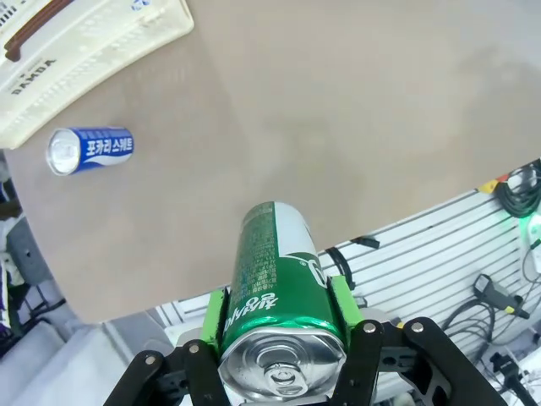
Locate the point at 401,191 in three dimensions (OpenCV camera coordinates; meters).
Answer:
(0.183, -0.023, 0.407)

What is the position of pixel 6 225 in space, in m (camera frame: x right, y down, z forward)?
(-1.240, 0.082, 1.048)

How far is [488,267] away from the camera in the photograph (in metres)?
0.570

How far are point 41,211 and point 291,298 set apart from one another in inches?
20.08

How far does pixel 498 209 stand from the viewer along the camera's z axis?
0.543m

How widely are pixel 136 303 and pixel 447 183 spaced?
1.713 feet

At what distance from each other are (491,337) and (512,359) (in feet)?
0.316

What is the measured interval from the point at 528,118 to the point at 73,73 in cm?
68.8

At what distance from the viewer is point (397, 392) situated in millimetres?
642

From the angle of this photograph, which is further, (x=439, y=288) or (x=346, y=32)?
(x=439, y=288)

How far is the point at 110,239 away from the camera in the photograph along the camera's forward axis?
43.4cm

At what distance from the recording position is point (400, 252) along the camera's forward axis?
1.872 ft

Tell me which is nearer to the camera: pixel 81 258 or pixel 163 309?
pixel 81 258

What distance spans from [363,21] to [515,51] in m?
0.281

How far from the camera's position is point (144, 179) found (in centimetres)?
41.2

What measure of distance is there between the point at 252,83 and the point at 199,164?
0.130 meters

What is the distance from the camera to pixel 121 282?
44.9cm

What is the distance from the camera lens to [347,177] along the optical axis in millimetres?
405

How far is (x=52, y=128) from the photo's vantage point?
39.4 centimetres

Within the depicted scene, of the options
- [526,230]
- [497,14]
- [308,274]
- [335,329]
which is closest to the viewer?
[335,329]

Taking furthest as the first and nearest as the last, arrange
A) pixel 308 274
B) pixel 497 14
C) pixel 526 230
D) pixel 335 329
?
pixel 526 230 > pixel 497 14 > pixel 308 274 > pixel 335 329

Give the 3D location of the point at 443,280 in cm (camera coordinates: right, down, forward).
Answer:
(37.3, 15.7, 58.1)
